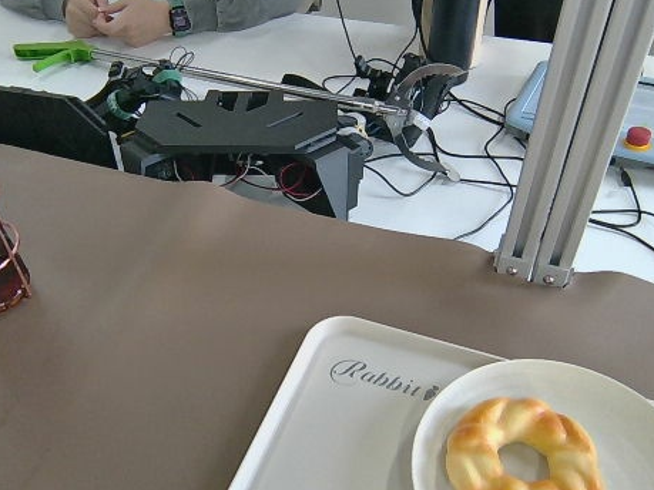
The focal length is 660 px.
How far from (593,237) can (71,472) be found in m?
0.649

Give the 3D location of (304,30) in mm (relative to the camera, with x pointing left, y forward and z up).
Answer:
(45, 1274, 411)

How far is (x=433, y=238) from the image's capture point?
2.190 ft

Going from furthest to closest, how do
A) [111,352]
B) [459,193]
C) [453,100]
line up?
[453,100] → [459,193] → [111,352]

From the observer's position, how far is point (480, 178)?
0.922 meters

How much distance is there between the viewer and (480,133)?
100.4 centimetres

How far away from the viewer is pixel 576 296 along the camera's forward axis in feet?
2.004

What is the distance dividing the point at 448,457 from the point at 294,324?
0.184 meters

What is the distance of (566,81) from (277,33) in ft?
2.827

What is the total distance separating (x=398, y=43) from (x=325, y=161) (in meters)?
0.558

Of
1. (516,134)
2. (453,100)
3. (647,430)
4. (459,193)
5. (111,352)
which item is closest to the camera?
(647,430)

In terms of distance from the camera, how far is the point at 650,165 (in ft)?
2.972

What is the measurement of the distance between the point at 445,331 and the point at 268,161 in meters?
0.342

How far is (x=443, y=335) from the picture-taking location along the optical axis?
1.898 ft

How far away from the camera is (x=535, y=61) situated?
116.0cm

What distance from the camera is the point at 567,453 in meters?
0.466

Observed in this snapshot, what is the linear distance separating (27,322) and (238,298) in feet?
0.641

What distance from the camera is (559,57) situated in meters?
0.488

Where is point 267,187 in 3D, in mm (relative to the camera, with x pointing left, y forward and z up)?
(80, 878, 77)

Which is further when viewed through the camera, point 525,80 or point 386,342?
point 525,80

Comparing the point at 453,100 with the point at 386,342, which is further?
the point at 453,100

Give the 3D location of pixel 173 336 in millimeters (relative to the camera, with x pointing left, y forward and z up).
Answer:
(137, 578, -82)
